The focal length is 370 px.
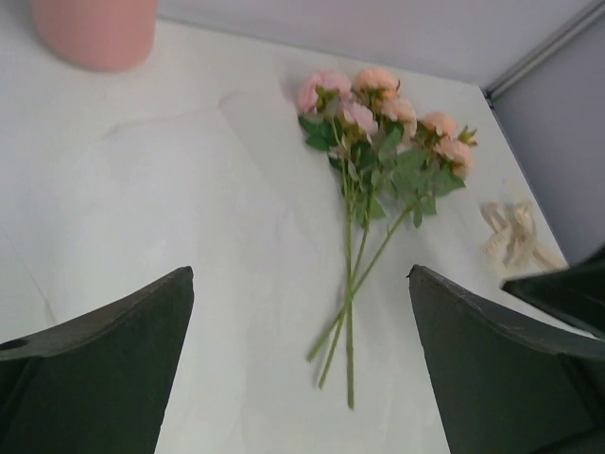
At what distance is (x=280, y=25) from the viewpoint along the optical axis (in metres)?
0.573

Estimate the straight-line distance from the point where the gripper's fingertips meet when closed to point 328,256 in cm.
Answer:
31.7

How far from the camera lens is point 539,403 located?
67mm

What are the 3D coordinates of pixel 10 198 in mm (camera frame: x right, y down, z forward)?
(-266, -29, 329)

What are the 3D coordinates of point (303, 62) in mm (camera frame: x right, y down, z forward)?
(-3, -270, 596)

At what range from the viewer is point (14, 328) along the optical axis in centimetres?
29.5

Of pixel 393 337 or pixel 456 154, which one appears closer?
pixel 393 337

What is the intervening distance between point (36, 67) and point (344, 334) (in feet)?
1.457

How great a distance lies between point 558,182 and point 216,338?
81.0cm

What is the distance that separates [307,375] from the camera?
0.394 meters

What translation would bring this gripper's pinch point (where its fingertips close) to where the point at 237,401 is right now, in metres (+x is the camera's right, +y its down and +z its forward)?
(-0.063, 0.147, 0.203)

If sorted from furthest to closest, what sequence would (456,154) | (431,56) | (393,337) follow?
(431,56)
(456,154)
(393,337)

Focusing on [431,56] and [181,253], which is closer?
[181,253]

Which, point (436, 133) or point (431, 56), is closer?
point (436, 133)

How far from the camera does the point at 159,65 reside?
0.459m

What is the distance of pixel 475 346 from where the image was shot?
0.304ft

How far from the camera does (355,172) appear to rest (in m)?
0.516

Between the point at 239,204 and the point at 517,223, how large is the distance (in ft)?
1.770

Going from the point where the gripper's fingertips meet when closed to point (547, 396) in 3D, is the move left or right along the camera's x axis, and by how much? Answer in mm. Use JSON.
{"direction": "right", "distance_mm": 45}

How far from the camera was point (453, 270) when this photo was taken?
561 mm

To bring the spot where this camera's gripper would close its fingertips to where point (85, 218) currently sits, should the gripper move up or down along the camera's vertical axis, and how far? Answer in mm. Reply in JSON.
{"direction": "up", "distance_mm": 28}

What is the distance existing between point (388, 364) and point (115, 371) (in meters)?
0.408

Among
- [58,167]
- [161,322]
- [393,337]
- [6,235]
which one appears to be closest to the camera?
[161,322]

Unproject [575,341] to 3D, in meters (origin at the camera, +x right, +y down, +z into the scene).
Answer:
(0.054, 0.023, 0.074)

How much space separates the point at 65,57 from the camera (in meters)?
0.401

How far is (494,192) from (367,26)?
386mm

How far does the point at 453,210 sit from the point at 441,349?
0.551m
